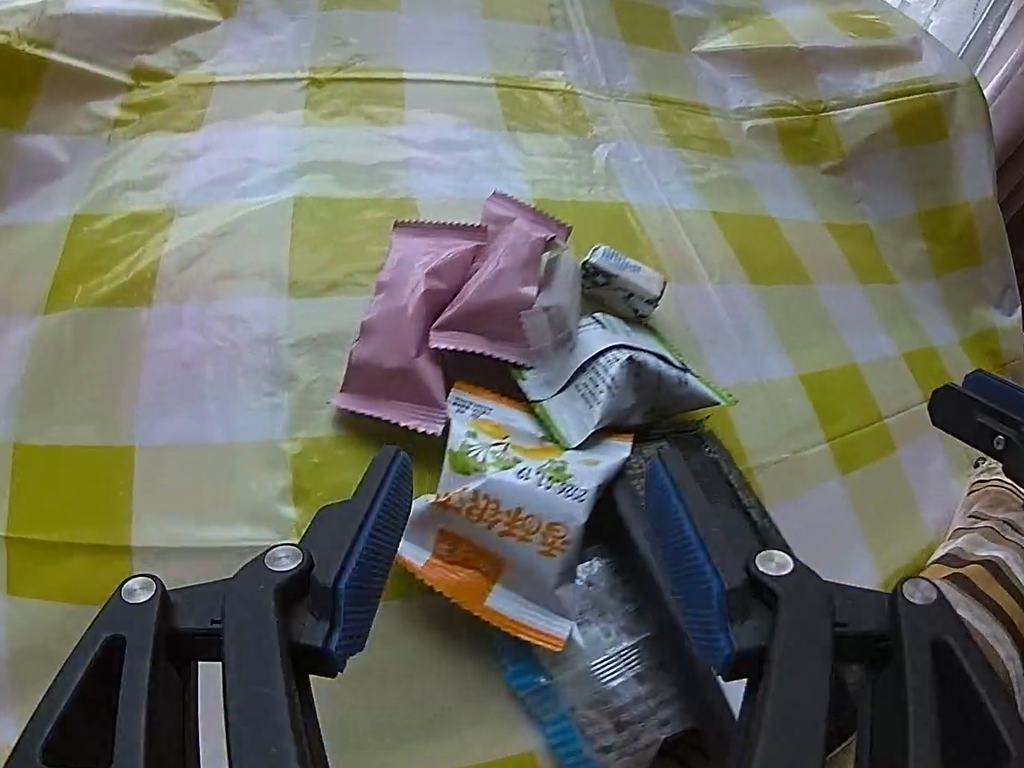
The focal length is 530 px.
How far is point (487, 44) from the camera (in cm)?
30.5
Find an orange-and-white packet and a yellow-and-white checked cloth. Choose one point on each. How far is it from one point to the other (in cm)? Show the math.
Orange-and-white packet: pixel (494, 538), depth ≈ 12.8 cm
Yellow-and-white checked cloth: pixel (159, 86), depth ≈ 22.0 cm
Gap in the image plane ≈ 27.3 cm
Depth gap = 22.0 - 12.8 = 9.2 cm
Distance = √(gap in the image plane² + depth gap²) = √(27.3² + 9.2²) = 28.8 cm
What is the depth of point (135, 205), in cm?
18.3
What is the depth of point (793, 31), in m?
0.366
